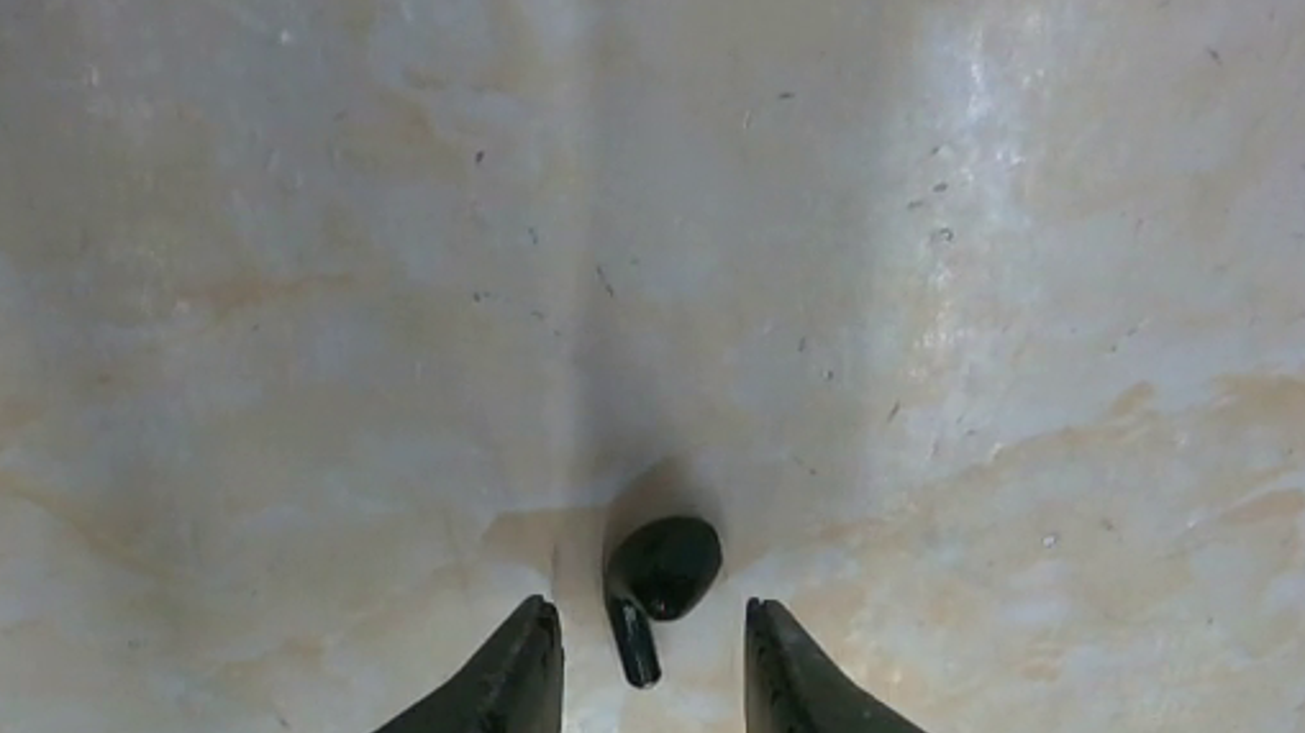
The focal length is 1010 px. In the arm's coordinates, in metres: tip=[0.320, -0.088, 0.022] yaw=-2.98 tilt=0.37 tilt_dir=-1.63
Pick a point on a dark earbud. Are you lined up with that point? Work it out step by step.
Dark earbud: at (662, 572)
Spot straight below the gripper: (654, 621)
Offset right in the image ≈ 0.001 m
Offset up in the image ≈ 0.009 m
Image right, in the arm's axes = (cos(yaw), sin(yaw)) = (cos(-2.98), sin(-2.98)) = (-0.987, -0.161)
Image up, in the arm's axes = (-sin(yaw), cos(yaw)) = (0.161, -0.987)
Move = offset right × image right + offset up × image up = 0.001 × (-0.987, -0.161) + 0.009 × (0.161, -0.987) = (0.000, -0.009) m
New position = tip + move = (0.320, -0.088) + (0.000, -0.009) = (0.320, -0.097) m
Length of the move = √(0.000² + (-0.009)²) = 0.009 m
Lined up (within 0.02 m)? 0.009 < 0.02, so yes
